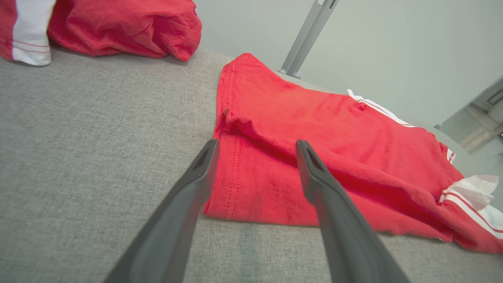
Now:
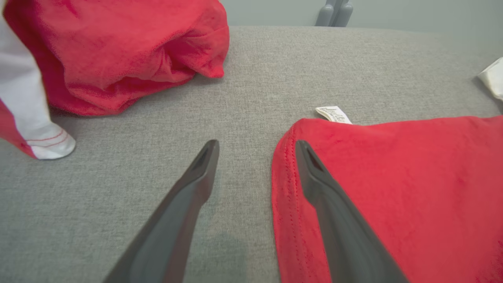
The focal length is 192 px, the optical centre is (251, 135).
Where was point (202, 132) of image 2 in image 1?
[160, 85]
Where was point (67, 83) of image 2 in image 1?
[70, 17]
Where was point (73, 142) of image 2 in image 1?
[49, 59]
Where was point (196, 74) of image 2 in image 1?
[168, 55]
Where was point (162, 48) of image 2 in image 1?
[153, 17]
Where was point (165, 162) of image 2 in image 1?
[123, 91]
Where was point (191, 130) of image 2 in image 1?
[152, 81]
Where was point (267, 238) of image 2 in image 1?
[191, 151]
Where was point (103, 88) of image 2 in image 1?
[97, 29]
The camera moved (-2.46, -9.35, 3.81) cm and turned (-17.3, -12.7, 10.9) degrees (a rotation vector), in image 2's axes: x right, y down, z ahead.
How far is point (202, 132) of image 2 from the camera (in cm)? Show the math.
Same point in image 1: (160, 85)
Lens distortion: small
Without the rotation = (160, 85) rotated by (17.3, 12.7, -10.9) degrees = (187, 39)
Parallax in y = 39 − 132 = -93 px
Pixels from centre = 39 − 135 = -96 px
Depth = (focal length × move down − pixels from centre × move ahead) / parallax = (192 × (-9.35) − (-96) × 3.81) / (-93) = (-1795.2 − (-365.76)) / (-93) = -1429.44 / (-93) = 15.4 cm
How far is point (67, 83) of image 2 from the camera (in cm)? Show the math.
Same point in image 1: (70, 17)
Lens distortion: too large to triangulate
Depth by eye ≈ 13.0 cm
